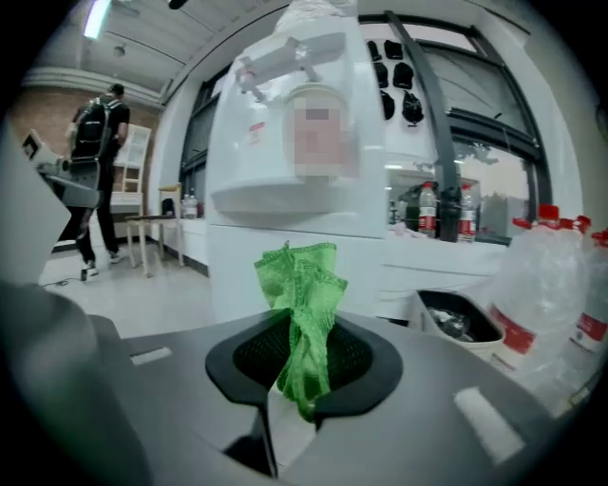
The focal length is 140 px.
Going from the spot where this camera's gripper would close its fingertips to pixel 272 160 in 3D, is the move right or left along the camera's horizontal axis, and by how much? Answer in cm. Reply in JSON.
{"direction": "left", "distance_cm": 4.2}

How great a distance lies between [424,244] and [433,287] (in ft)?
0.46

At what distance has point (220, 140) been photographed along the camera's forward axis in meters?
0.21

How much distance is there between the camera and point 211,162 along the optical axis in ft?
0.70

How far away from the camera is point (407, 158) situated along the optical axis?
601 mm

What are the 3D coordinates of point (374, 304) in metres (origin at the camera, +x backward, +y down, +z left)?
(-0.134, 0.068, -0.072)

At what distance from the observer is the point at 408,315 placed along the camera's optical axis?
37.9 cm

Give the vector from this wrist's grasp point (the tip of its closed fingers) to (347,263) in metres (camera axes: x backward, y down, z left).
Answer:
(-0.032, -0.029, -0.048)

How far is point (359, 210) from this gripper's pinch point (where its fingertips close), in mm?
102

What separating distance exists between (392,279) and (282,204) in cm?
42.6

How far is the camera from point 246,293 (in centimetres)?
20.3

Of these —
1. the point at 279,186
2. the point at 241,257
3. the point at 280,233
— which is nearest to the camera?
the point at 279,186

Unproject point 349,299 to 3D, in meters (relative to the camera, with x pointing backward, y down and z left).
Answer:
(-0.141, 0.063, -0.046)

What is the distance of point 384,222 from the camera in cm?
12.4

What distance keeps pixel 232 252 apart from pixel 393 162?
0.84 metres

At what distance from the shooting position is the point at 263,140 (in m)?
0.20

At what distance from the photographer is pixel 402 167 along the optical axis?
2.037 feet

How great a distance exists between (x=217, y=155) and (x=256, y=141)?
83 mm

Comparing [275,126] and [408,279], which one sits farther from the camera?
[408,279]

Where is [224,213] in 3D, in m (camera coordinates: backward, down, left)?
(-0.203, -0.041, 0.125)

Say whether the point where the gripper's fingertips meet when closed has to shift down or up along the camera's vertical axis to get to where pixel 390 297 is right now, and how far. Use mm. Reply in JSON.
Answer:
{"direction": "down", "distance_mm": 135}

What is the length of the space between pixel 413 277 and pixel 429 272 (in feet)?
0.18

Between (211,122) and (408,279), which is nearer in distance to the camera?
(408,279)

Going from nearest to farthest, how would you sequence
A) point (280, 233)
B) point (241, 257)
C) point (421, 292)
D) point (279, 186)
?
point (279, 186) → point (280, 233) → point (241, 257) → point (421, 292)

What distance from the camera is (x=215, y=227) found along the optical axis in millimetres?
219

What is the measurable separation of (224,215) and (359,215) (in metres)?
0.19
